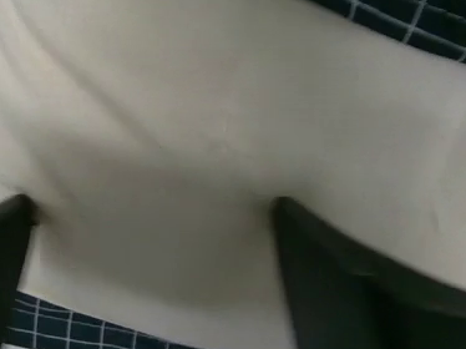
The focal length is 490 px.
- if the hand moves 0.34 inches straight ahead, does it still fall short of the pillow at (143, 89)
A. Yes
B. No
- A. Yes
